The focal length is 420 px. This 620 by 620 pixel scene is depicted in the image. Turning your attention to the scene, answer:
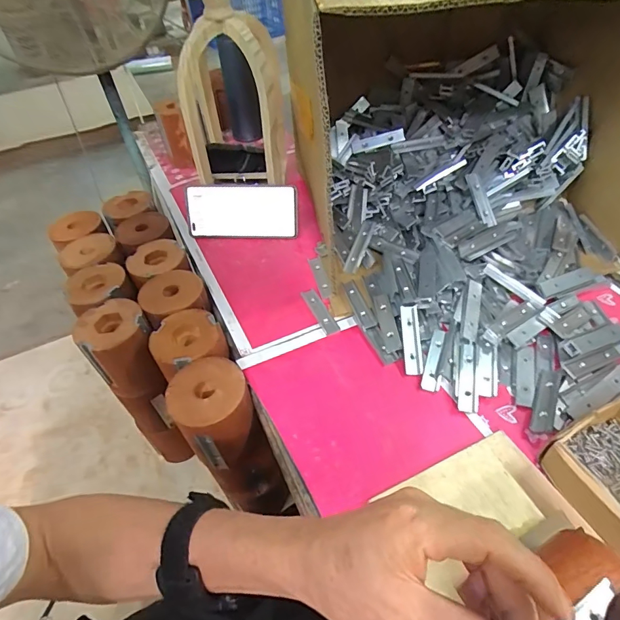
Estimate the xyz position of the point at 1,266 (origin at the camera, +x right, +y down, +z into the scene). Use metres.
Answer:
(-1.211, -0.171, 1.654)

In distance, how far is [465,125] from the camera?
2.041 ft

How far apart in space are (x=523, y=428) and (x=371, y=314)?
198mm

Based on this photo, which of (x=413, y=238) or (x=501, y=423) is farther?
(x=413, y=238)

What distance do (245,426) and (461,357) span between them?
0.778 feet

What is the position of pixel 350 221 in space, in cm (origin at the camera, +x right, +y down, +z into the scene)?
(5.8, -12.5, 59.4)

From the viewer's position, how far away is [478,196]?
22.95 inches

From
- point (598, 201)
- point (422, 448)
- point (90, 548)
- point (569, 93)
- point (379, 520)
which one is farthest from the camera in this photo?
point (569, 93)

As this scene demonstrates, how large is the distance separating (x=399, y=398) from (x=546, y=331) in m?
0.191

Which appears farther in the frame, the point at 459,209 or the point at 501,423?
the point at 459,209

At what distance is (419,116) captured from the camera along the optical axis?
25.32 inches

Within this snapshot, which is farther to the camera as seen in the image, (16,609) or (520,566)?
(16,609)

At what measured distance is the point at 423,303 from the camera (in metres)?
0.481

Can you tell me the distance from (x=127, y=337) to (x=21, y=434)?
1.472ft

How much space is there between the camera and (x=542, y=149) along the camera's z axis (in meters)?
0.582

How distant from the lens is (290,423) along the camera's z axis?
1.365 ft

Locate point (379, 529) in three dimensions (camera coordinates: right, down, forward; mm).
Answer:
(36, 114, 218)

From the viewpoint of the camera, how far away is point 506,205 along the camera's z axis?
60.4 cm

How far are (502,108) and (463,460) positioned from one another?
0.546 m

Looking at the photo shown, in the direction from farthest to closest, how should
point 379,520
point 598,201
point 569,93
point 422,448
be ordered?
point 569,93 → point 598,201 → point 422,448 → point 379,520

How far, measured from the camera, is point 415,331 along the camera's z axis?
0.470m

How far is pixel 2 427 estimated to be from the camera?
29.73 inches

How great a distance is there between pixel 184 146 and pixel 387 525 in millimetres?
731
